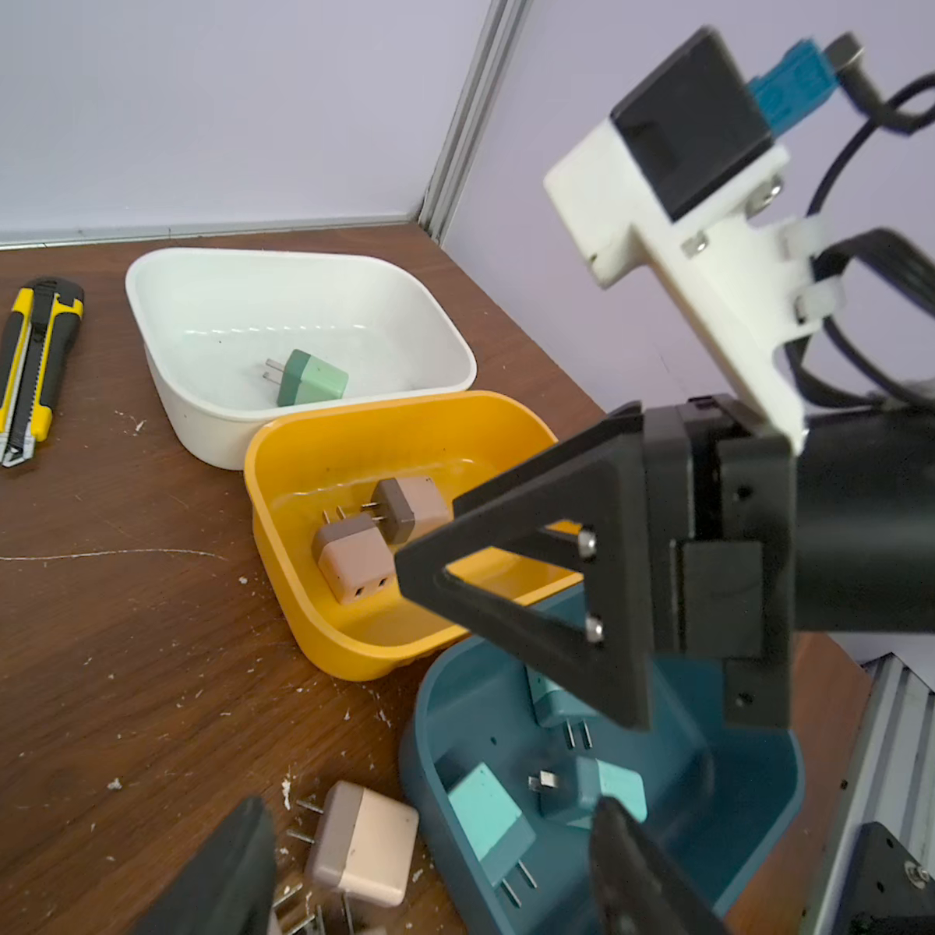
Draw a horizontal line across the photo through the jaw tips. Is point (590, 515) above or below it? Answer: Above.
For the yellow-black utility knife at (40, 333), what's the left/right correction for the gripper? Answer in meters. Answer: Left by 0.263 m.
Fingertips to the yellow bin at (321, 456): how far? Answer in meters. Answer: Roughly 0.293 m.
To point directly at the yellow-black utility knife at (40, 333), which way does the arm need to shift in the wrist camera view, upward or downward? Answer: Up.
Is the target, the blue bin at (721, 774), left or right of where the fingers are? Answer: Right.
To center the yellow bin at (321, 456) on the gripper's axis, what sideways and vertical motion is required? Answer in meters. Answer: Left by 0.071 m, down by 0.048 m.
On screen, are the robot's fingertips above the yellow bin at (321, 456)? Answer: Nope.
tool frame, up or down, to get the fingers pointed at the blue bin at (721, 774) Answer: Down.
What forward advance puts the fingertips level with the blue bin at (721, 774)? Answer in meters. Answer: Roughly 0.180 m.
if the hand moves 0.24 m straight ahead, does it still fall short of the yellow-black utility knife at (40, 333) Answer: Yep.
